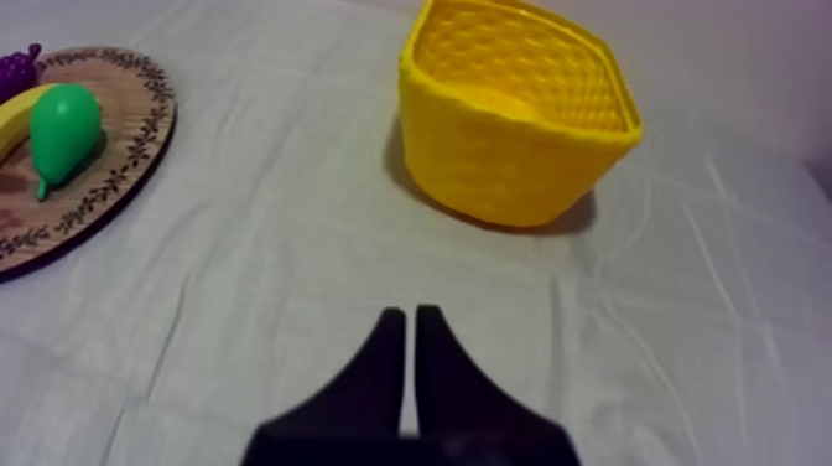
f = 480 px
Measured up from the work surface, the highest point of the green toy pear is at 5.5 cm.
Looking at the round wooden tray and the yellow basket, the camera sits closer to the yellow basket.
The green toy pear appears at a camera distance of 27.8 cm.
